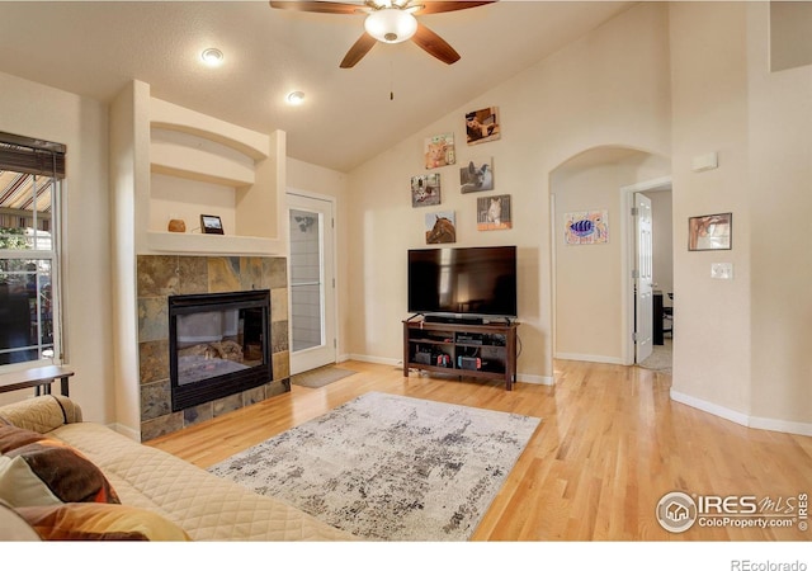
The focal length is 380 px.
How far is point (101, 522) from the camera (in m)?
0.77
